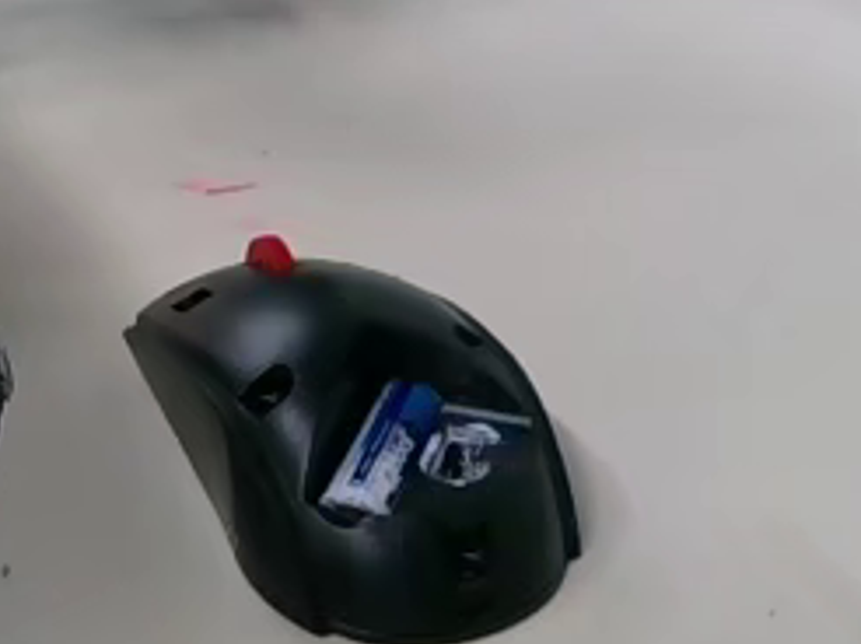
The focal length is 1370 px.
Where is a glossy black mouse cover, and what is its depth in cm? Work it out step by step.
Location: (288, 369)
Opposite edges: (222, 515), (516, 368)
Size in pixels = √((516 - 222)² + (515 - 368)²) = 329 px
Physical size ≈ 5.9 cm
Depth = focal length × physical size / size in pixels = 1370 × 5.9 / 329 = 24.6 cm
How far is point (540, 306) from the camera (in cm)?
32.0
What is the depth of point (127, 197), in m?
0.372
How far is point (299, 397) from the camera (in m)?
0.237
